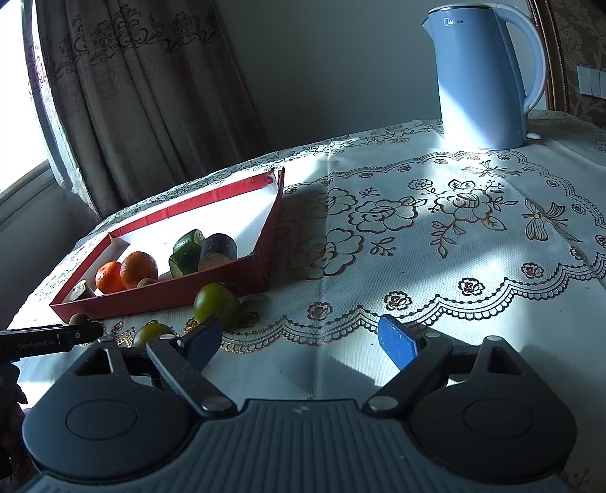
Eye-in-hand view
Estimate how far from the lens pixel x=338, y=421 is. Roughly 5.1 centimetres.
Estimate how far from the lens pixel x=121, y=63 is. Roughly 67.9 centimetres.
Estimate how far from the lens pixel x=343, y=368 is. Roughly 14.9 centimetres.
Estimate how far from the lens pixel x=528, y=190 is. Roughly 22.1 centimetres.
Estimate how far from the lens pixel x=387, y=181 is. Roughly 33.3 centimetres.
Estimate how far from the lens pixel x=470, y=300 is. Roughly 15.7 centimetres.
